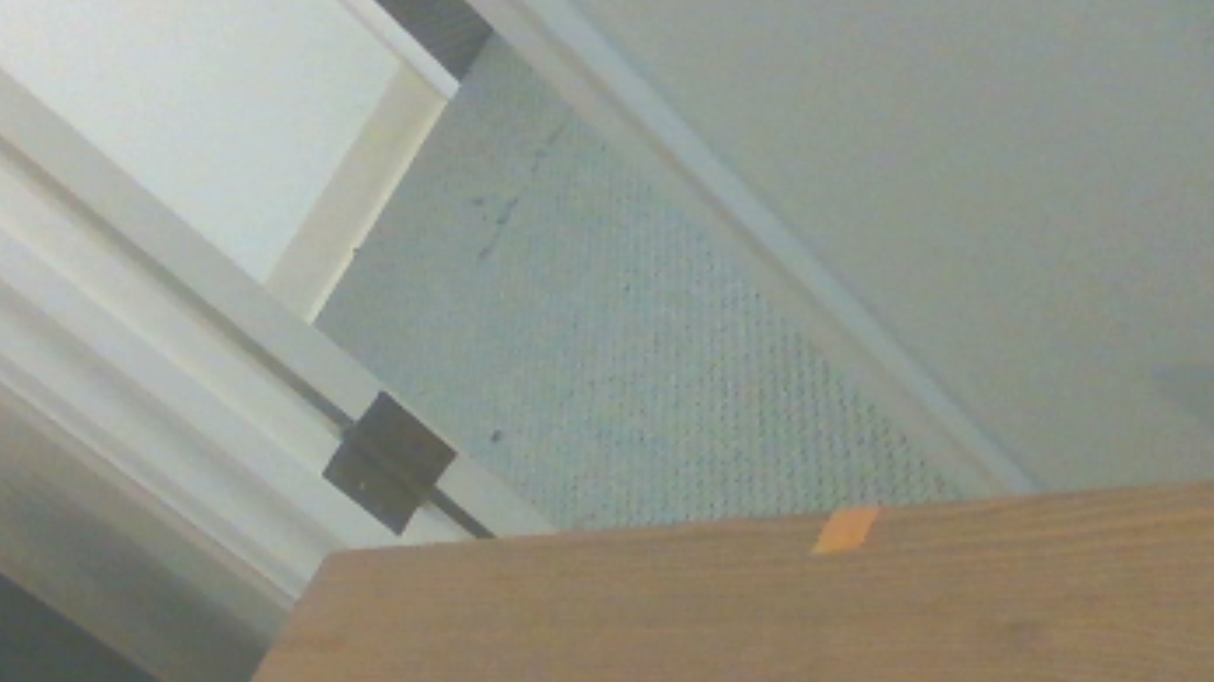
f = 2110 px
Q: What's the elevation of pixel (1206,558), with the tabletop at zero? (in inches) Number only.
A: 0.0
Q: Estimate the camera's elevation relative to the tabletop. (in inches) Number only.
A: 12.9
